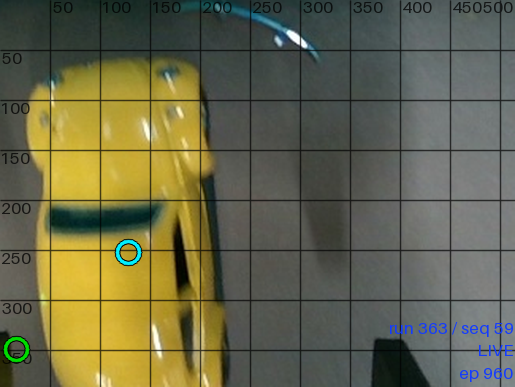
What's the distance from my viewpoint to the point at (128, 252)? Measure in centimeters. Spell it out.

Fifteen centimetres.

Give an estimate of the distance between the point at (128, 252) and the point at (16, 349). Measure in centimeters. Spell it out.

Eight centimetres.

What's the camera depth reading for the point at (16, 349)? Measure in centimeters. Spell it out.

Twenty centimetres.

